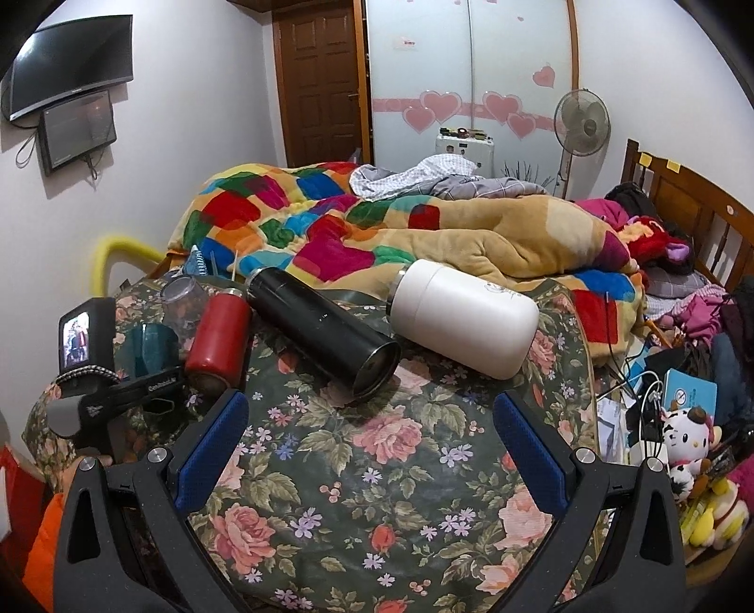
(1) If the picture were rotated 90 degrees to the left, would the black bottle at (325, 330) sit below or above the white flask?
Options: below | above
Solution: below
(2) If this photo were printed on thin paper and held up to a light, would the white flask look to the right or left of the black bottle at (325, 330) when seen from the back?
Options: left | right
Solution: left
